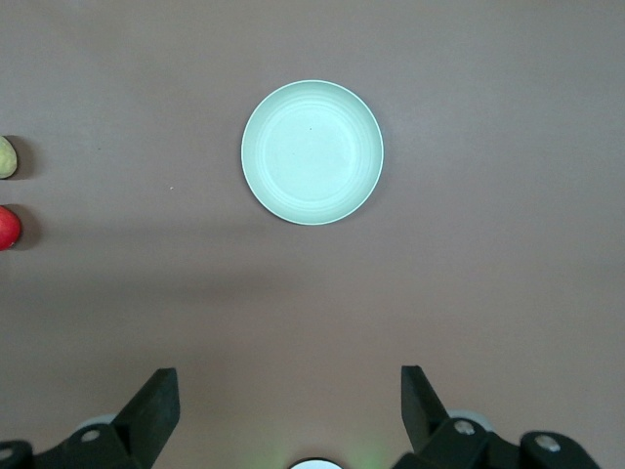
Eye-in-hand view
> Determine the 3D coordinates of the apple in the camera frame, defined as x forward, y left, z up, and express them in centimetres.
(58.8, 48.0, 1.4)
